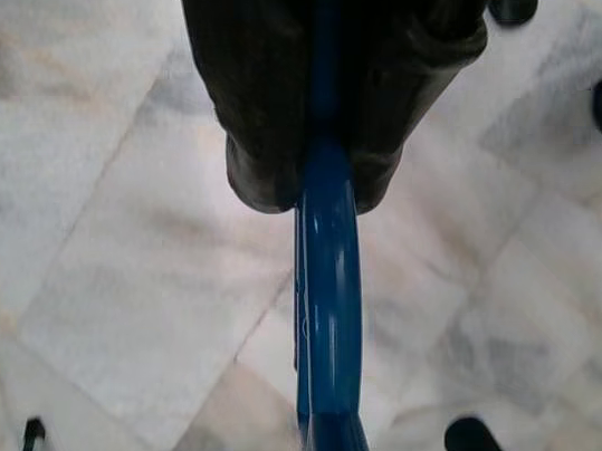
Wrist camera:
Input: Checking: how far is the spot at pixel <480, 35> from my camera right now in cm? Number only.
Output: 6.2
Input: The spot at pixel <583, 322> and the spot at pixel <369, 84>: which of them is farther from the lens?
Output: spot at pixel <583, 322>
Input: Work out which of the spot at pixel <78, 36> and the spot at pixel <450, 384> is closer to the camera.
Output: spot at pixel <78, 36>
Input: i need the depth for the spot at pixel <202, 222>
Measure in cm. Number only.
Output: 70.8
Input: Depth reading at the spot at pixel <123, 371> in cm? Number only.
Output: 76.4
